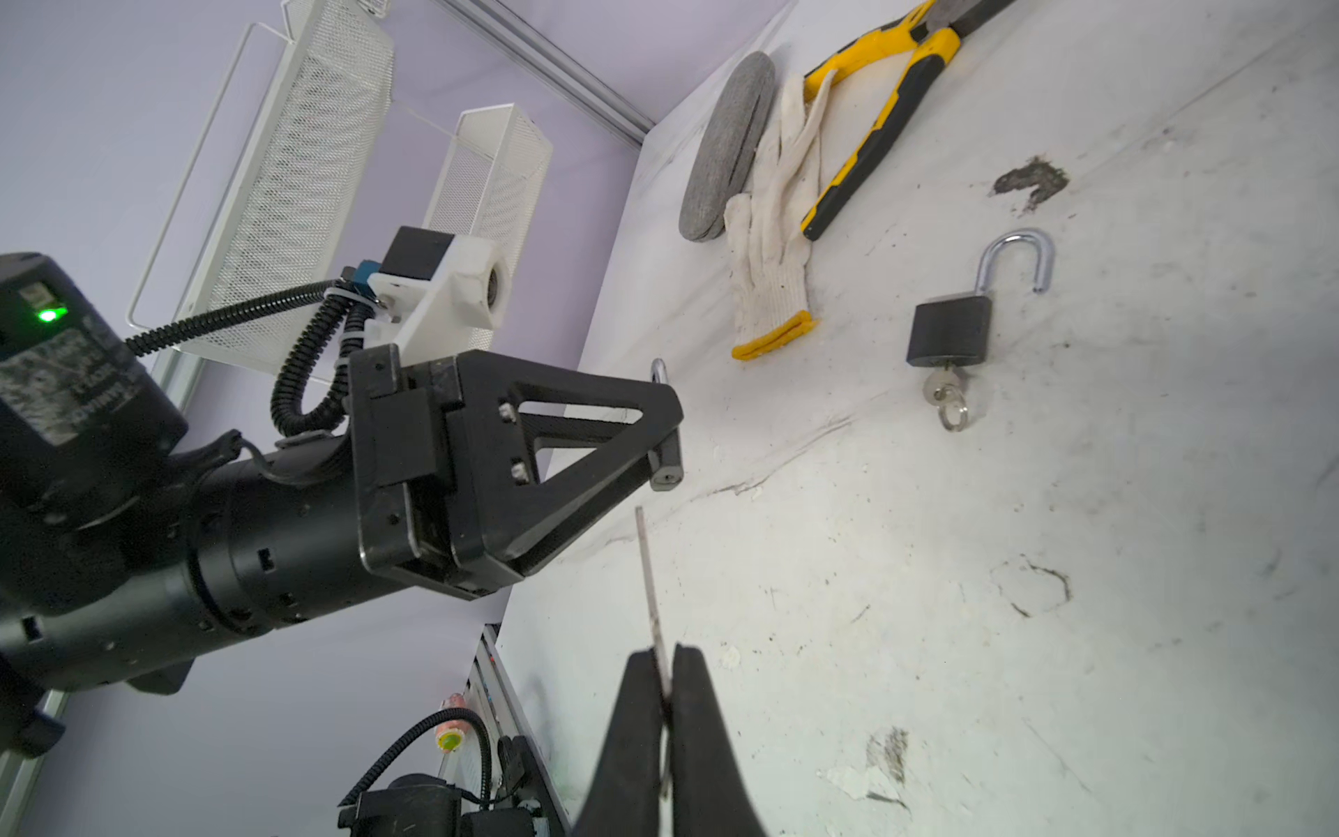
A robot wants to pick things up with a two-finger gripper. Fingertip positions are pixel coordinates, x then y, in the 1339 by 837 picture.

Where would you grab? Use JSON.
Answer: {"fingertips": [[879, 355], [1043, 348]]}

